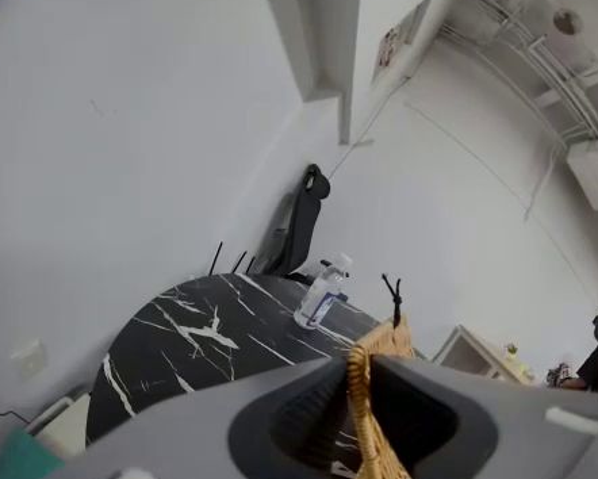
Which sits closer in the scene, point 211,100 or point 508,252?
point 211,100

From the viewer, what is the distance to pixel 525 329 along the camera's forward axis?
1207 mm

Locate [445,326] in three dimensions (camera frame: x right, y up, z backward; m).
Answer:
(1.297, -0.791, -1.419)

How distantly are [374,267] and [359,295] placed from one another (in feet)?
0.882

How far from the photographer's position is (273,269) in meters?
1.162

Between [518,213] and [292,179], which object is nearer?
[292,179]

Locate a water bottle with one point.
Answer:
[324,294]

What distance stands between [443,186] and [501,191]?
61.7cm

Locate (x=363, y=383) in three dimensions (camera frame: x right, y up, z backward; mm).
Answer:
(31, -76, -88)

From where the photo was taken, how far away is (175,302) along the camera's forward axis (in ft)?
0.989

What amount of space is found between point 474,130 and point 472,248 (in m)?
1.059

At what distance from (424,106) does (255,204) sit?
1.585 meters

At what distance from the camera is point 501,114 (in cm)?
115.4

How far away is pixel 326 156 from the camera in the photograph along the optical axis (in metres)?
1.321

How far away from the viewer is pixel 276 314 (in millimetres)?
412

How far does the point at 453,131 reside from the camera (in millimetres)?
1298

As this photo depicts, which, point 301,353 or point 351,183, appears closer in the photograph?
point 301,353

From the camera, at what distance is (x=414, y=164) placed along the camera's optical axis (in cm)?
139.7
